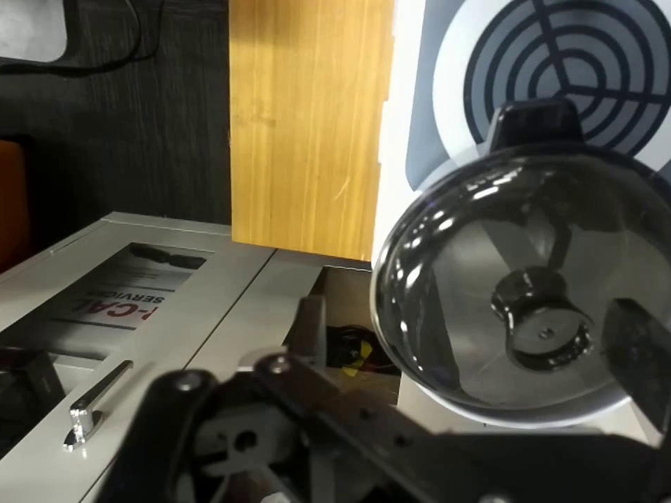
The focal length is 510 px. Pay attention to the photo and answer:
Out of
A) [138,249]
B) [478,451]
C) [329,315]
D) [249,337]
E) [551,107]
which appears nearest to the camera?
[478,451]

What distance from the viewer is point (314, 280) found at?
0.995 m

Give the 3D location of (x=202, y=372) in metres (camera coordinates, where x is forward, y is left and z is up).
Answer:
(0.113, 0.029, -0.026)

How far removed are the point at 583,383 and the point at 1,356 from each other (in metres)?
0.832

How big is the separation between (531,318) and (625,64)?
0.130m

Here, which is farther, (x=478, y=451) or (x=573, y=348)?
(x=573, y=348)

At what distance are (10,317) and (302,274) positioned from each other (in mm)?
485

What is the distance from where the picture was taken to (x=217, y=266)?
3.399ft

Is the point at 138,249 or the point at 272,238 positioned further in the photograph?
the point at 138,249

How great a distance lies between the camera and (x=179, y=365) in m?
0.740

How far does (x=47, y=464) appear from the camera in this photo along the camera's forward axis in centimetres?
58.0

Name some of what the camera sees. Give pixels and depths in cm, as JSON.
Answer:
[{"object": "knob", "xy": [546, 322], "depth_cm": 16.3}]

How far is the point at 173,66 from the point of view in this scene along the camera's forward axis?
1.082 m

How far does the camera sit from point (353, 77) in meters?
0.734

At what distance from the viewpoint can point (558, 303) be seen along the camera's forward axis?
162 millimetres

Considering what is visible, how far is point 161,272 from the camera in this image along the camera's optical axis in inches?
48.79

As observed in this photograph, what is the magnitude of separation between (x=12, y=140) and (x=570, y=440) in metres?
1.401

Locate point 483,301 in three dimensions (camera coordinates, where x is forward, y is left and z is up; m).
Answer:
(0.178, -0.052, -0.018)
